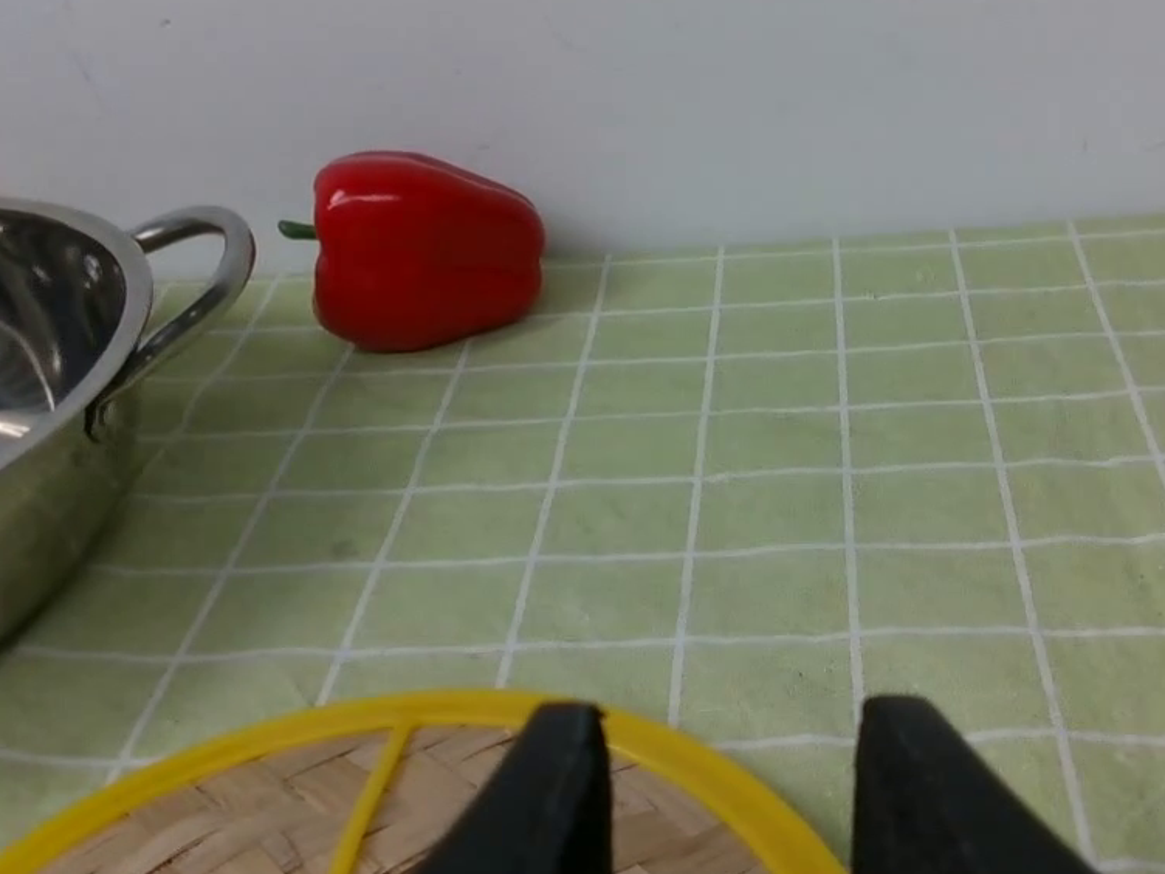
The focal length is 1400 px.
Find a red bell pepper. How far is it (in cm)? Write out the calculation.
Pixel: (426, 267)
Edge pixels: (319, 251), (541, 251)
Size in the image = 541 - 319 = 222 px
Real size ≈ 8.3 cm
Distance = focal length × real size / size in the image = 1400 × 8.3 / 222 = 52.3 cm
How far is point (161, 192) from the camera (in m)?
0.584
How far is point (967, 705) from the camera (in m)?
0.316
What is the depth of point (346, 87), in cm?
54.9
